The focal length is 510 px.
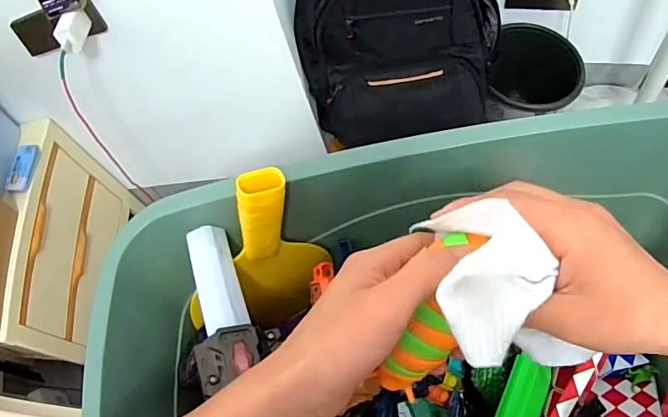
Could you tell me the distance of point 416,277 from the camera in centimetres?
23.2

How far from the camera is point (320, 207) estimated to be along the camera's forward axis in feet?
1.358

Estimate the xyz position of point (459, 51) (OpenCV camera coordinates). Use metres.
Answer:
(0.201, -0.264, 0.805)

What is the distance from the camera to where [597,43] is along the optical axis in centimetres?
96.7

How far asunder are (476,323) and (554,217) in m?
0.070

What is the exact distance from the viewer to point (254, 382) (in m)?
0.231

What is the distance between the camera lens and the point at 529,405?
1.319ft

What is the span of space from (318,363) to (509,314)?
90 mm

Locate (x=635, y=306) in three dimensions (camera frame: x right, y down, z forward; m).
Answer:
(0.146, 0.047, 0.215)

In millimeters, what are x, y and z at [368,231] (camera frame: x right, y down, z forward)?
(29, 19, 427)

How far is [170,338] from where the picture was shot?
0.420m

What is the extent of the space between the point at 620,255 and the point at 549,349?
68mm

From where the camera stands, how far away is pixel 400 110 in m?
0.880

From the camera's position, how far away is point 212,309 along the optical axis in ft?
1.155

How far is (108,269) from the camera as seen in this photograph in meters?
0.364
